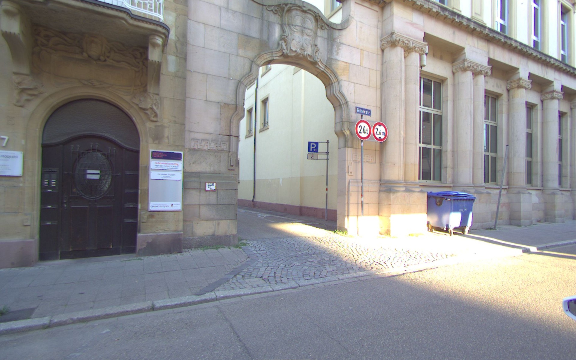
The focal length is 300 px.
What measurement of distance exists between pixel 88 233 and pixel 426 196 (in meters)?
9.52

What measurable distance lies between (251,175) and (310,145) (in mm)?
8525

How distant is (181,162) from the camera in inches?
247

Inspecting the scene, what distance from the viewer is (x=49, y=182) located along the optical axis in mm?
5459

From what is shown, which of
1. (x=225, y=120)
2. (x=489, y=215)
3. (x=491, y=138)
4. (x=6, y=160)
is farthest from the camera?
(x=491, y=138)

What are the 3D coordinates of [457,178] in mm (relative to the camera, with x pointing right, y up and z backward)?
(6154, 146, -10900)

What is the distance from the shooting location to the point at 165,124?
20.2 feet

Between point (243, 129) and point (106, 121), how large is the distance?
36.3 ft

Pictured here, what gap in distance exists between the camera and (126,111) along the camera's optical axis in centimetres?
587

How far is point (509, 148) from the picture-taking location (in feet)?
41.6

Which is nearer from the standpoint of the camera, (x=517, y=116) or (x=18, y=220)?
(x=18, y=220)

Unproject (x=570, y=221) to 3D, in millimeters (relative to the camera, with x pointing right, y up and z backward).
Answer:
(12734, -1708, -13415)

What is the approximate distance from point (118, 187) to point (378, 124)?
23.3 feet

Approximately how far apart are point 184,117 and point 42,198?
9.86ft

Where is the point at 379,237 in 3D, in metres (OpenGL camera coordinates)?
(2.56, -1.51, -8.43)

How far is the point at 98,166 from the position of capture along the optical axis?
5852 millimetres

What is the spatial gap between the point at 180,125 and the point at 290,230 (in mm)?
4338

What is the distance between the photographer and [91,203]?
5821 millimetres

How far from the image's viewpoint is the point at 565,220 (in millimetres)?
13757

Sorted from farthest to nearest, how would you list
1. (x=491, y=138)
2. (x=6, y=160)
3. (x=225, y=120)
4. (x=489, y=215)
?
1. (x=491, y=138)
2. (x=489, y=215)
3. (x=225, y=120)
4. (x=6, y=160)

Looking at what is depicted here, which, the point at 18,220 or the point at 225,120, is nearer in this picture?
the point at 18,220

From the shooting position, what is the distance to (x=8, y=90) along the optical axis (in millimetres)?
4965

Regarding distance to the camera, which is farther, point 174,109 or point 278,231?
point 278,231
